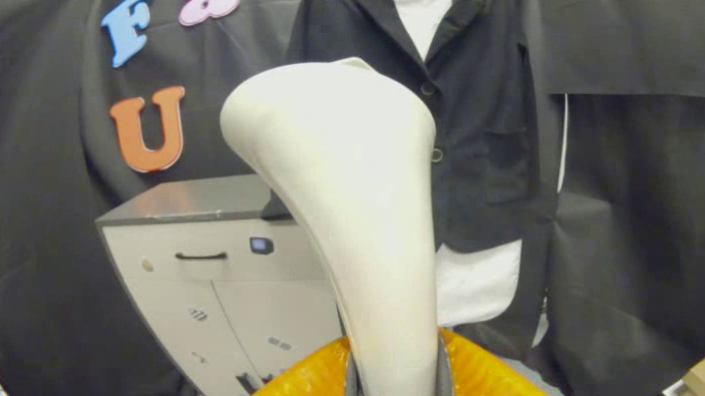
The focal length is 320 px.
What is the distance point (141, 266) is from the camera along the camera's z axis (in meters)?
0.539

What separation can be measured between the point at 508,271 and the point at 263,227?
425 millimetres

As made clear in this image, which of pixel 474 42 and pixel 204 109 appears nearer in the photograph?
pixel 474 42

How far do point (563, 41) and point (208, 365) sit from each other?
148.5 centimetres

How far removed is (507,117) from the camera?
45.9 centimetres

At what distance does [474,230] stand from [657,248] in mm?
615

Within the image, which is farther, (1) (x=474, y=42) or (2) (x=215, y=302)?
(2) (x=215, y=302)

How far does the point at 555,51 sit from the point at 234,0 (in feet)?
3.441

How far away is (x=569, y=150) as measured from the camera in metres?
0.911

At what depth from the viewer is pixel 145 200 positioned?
0.613m

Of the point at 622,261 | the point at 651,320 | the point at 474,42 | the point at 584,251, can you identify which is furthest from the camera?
the point at 584,251

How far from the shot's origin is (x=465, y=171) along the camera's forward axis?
1.523ft

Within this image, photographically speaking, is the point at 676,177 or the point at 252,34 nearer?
the point at 676,177

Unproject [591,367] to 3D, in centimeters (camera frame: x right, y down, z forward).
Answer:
(80.4, 69.2, 72.5)

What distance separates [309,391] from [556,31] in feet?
3.857

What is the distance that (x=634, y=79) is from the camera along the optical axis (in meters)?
0.510

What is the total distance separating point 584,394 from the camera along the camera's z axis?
71.7 cm

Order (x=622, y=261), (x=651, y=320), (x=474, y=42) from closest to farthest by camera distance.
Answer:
(x=474, y=42) < (x=651, y=320) < (x=622, y=261)

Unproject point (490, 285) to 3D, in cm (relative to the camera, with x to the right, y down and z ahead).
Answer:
(23.7, 17.8, 50.8)

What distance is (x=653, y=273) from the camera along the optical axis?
1.817ft

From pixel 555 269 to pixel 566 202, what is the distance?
30.0 cm

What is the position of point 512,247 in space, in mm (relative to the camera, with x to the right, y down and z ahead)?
(269, 98, 494)

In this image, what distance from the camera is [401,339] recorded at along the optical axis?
10.1cm
